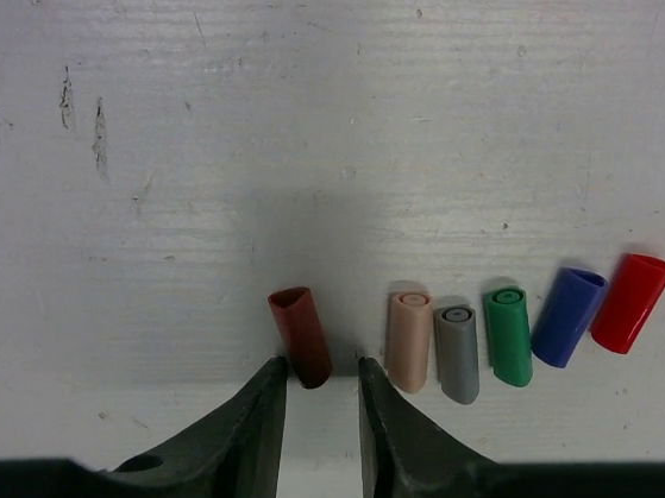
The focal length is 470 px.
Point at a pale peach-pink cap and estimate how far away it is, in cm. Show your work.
Pixel: (409, 335)
Opposite edges: (387, 340), (428, 343)
Size in pixels = sqrt((428 - 387)**2 + (343 - 340)**2) = 41 px
Real size ~ 1.3 cm
Depth = focal length * real size / size in pixels = 470 * 1.3 / 41 = 14.9 cm
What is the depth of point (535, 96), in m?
0.118
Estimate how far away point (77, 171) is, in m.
0.118
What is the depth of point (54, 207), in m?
0.122
